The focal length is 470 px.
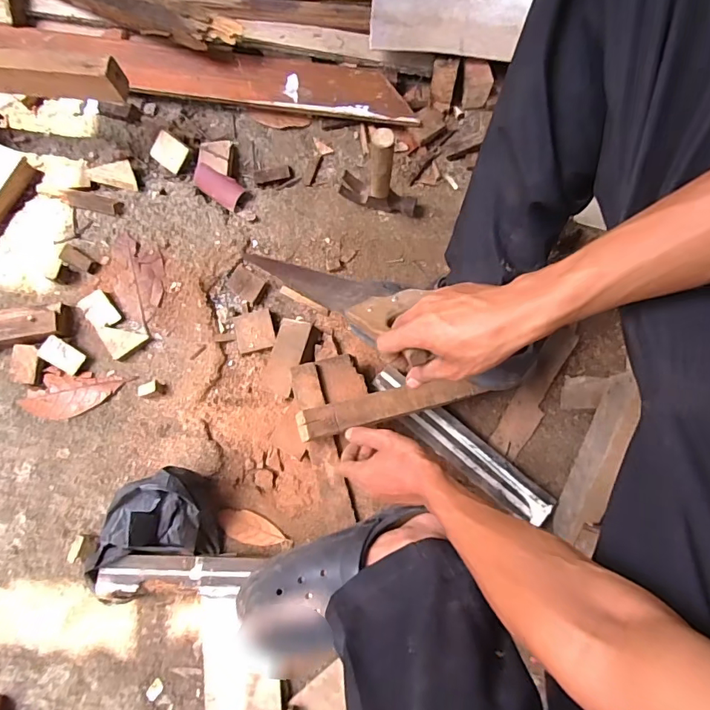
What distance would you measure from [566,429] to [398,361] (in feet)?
1.36

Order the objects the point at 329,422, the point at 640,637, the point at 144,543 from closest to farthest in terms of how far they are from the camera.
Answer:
1. the point at 640,637
2. the point at 329,422
3. the point at 144,543

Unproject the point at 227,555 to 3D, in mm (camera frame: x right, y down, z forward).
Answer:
(-179, 282, 660)

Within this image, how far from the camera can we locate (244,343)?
742 mm

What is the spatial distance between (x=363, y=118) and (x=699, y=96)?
1.769ft

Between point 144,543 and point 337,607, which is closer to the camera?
point 337,607

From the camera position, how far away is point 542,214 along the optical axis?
47.1 cm

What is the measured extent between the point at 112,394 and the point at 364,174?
537 mm

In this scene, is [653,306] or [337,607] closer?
[653,306]

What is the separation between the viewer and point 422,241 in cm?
77.2

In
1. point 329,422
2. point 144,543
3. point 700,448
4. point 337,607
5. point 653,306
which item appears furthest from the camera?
point 144,543

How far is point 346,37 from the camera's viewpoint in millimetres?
788

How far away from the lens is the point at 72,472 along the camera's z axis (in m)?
0.70

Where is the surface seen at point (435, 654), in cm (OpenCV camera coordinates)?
(6.7, 24.8, 38.8)

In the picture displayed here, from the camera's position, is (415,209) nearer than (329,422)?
No

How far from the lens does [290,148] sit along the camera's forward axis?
80.9 centimetres

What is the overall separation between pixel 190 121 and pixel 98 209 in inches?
8.72

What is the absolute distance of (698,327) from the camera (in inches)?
13.35

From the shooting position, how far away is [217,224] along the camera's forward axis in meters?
0.78

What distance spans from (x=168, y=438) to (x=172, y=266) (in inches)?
10.83

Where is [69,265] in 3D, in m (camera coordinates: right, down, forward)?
(-0.458, -0.144, 0.754)

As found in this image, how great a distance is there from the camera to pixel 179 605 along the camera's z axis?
2.184ft

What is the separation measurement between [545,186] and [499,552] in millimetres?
333
